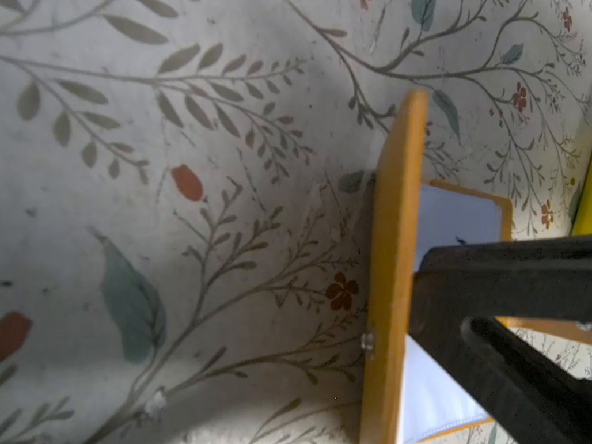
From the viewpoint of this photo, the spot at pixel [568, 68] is 9.9 inches away.
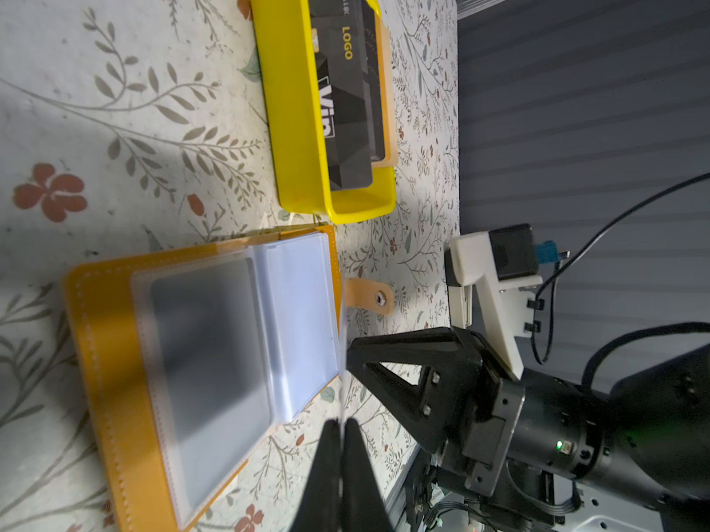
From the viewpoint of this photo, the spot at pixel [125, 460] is 3.6 inches away.
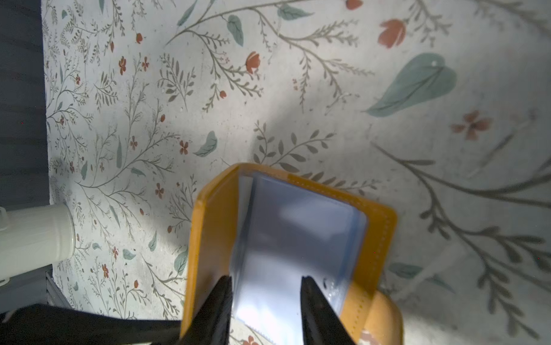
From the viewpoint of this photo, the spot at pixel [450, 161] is 3.4 inches away.
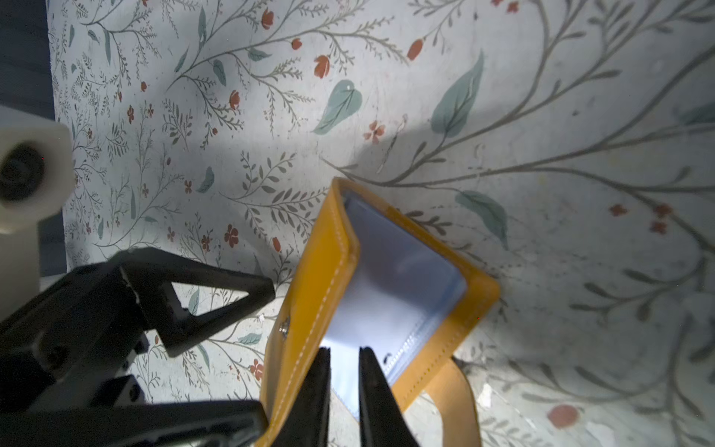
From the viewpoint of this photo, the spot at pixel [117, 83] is 11.0 inches away.
